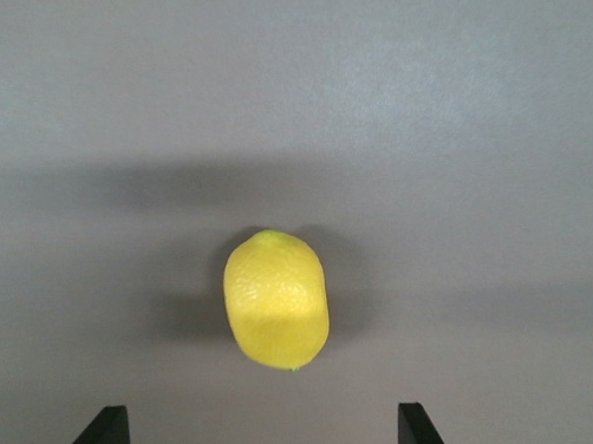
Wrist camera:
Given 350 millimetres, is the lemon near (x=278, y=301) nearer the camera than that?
Yes.
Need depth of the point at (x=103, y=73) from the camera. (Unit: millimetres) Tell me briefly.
Depth: 270 millimetres.
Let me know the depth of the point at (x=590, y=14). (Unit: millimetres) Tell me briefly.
The depth is 254 millimetres.
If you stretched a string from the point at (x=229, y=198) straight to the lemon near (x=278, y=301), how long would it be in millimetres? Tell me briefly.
Straight line: 78 millimetres.
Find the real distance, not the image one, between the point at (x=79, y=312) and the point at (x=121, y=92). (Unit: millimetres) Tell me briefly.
Around 144 millimetres, point to point.
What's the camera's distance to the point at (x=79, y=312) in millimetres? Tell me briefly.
Roughly 299 millimetres.
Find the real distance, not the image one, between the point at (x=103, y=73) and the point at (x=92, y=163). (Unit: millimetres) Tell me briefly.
About 53 millimetres apart.
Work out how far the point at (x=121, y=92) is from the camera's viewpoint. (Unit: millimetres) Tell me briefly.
About 272 millimetres from the camera.
